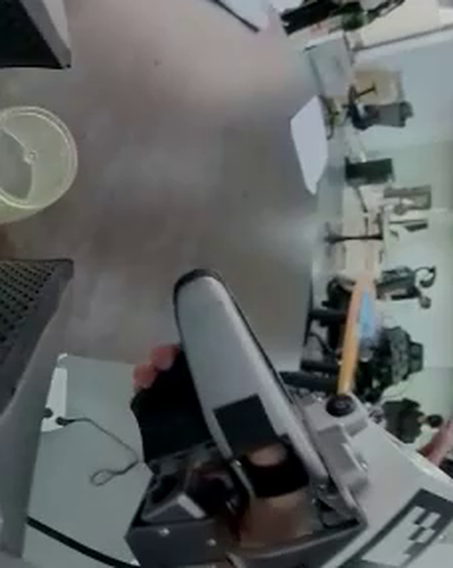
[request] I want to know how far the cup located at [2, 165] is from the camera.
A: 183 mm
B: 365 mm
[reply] A
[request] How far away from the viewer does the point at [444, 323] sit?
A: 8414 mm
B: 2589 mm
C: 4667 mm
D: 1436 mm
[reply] C
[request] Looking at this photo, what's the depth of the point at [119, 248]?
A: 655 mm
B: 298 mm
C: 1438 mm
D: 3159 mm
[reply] B
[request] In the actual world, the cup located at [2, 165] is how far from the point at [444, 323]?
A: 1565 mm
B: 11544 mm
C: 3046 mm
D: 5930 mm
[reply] D
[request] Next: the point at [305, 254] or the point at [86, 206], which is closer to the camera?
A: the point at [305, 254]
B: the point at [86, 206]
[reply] B
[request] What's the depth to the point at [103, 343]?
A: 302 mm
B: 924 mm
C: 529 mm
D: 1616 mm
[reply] A
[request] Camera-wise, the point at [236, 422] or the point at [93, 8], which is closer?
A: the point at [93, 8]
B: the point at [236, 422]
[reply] B
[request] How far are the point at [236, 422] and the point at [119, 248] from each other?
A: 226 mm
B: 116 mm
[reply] A
